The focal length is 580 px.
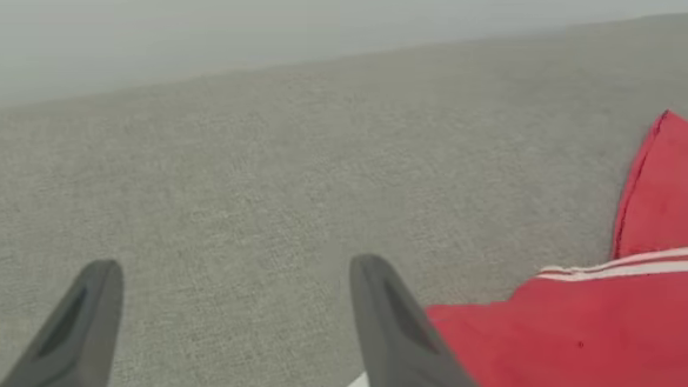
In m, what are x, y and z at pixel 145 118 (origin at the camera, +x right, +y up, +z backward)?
(-0.128, 0.049, -0.363)

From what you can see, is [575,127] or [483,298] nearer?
[483,298]

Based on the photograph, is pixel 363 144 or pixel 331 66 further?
pixel 331 66

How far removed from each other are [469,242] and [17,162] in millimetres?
254

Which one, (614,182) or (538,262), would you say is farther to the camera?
(614,182)

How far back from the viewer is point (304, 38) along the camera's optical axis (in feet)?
1.994

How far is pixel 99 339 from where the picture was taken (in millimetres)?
83

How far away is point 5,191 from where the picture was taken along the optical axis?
0.292 m

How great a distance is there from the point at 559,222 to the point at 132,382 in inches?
9.08

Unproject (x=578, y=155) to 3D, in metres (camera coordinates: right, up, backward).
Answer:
(0.139, 0.022, -0.372)

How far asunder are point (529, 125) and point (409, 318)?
328 millimetres

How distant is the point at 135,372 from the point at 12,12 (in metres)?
0.385

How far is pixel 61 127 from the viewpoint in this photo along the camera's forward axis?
0.347 metres

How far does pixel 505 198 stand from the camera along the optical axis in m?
0.333

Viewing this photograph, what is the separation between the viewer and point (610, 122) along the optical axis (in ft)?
1.341

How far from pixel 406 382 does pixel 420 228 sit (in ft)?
0.743

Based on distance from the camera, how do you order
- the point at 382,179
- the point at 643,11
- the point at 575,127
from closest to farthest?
the point at 382,179
the point at 575,127
the point at 643,11

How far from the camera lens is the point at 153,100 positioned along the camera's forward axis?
1.254ft

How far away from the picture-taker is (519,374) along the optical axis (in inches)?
8.91

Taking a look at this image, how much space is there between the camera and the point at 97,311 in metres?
0.084

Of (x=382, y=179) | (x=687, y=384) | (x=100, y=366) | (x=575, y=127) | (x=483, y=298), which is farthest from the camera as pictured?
(x=575, y=127)

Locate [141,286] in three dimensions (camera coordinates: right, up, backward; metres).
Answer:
(-0.092, -0.042, -0.252)

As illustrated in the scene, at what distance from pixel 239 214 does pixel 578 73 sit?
29.9 centimetres
